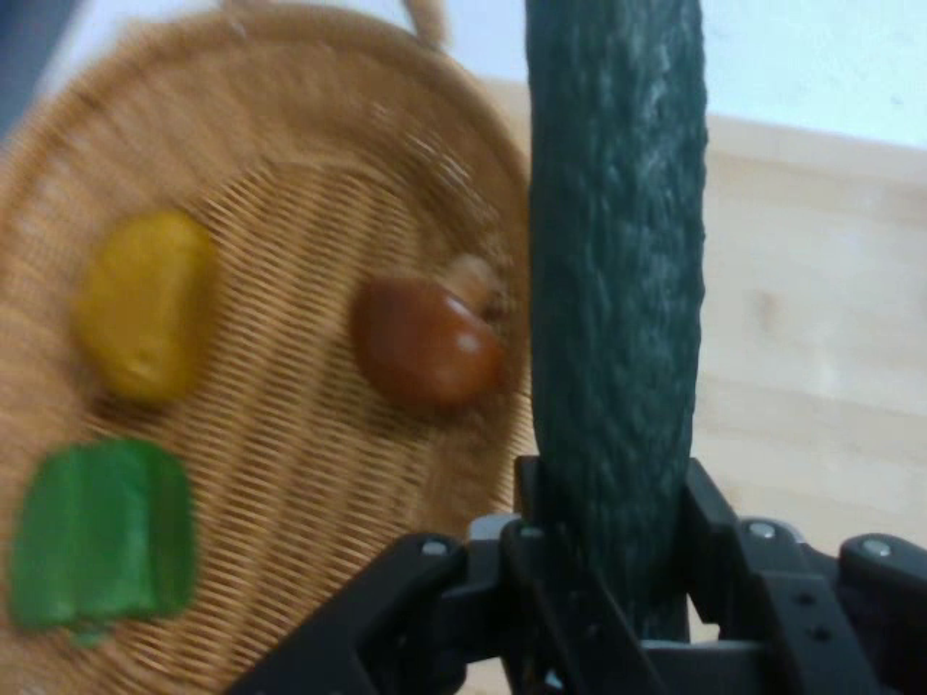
Estimate depth: the green pepper at <100, 533>. Answer in inches. -> 14.4
Hey, how wide's the brown mushroom at <426, 339> in inches? -> 2.5
Distance from the brown mushroom at <426, 339> to the yellow vegetable at <144, 303> in inches? -> 5.2
